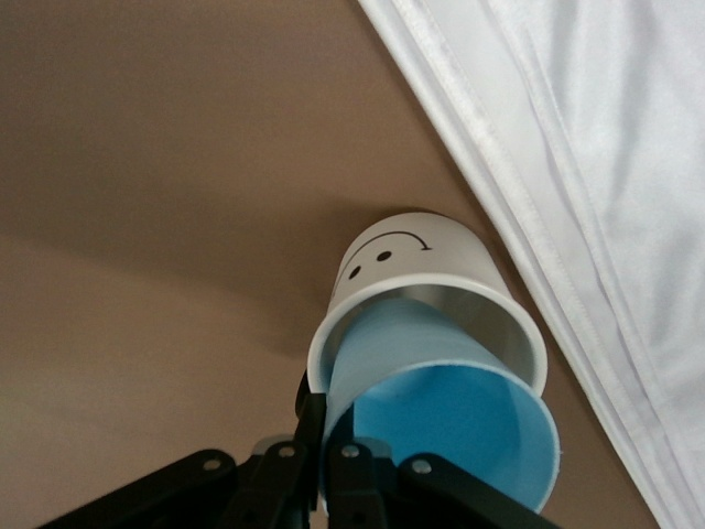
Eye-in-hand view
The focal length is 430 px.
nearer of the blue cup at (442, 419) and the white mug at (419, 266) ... the white mug
